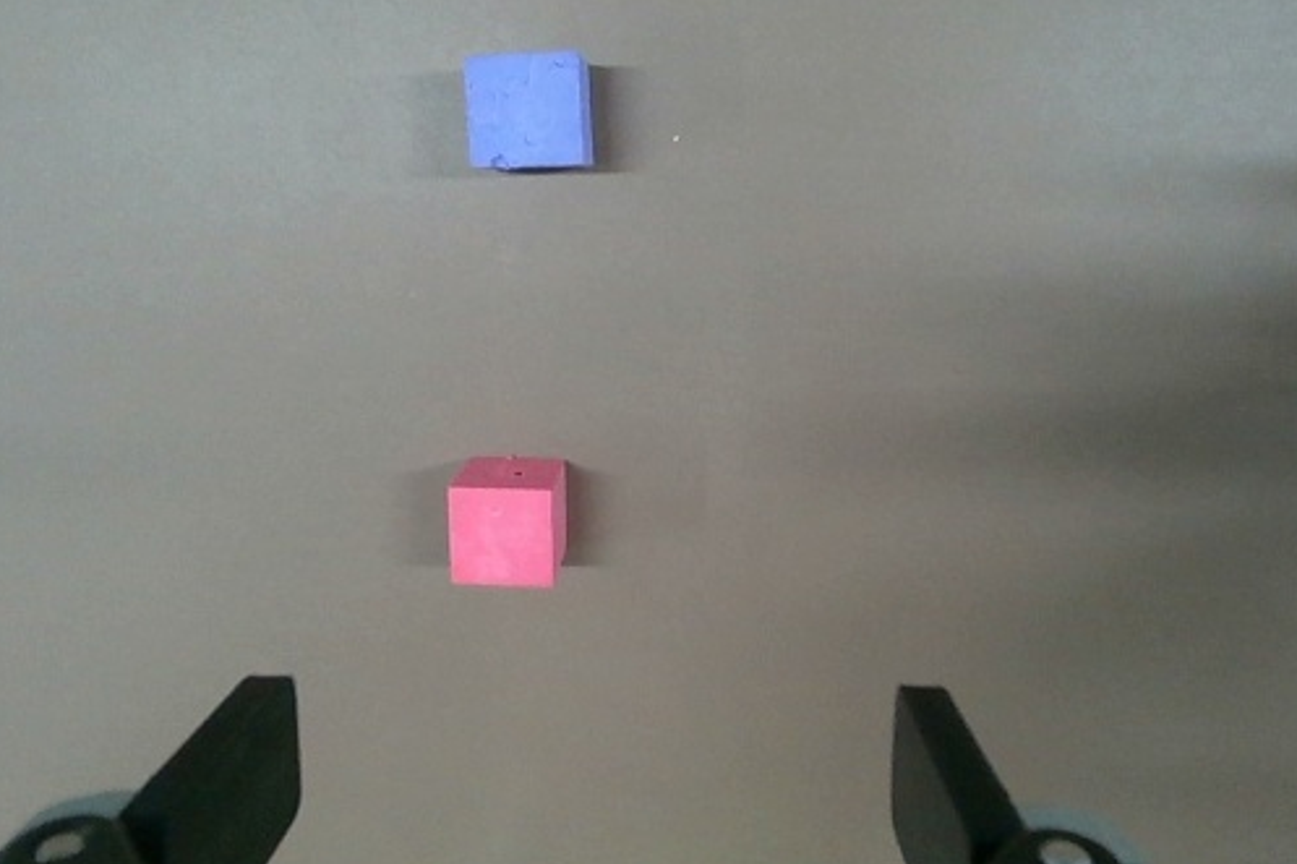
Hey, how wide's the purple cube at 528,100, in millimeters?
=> 64
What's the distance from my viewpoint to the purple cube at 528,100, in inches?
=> 21.1
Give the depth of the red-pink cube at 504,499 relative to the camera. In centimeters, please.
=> 57.3
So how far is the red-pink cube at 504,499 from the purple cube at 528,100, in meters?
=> 0.221
